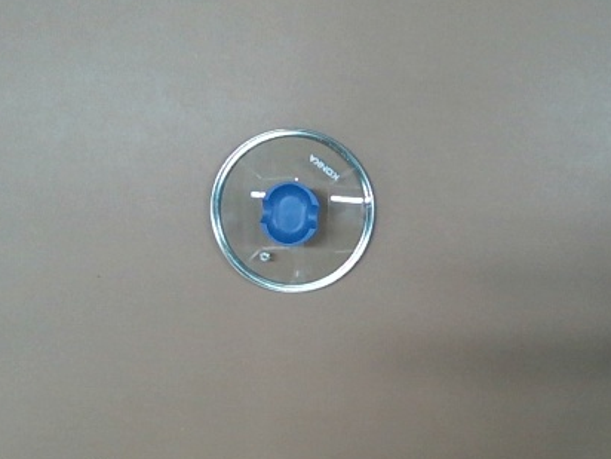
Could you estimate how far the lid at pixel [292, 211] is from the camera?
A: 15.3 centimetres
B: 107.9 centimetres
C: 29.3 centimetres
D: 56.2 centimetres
D
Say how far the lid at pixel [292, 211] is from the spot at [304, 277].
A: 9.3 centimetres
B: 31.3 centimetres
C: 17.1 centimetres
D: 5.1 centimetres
A
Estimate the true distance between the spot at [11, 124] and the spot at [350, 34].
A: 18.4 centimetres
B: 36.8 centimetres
B
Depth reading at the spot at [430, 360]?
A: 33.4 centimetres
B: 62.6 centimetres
B
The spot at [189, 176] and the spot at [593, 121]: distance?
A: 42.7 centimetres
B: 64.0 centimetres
A
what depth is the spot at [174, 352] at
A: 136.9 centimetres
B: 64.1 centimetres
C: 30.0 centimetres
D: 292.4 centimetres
B
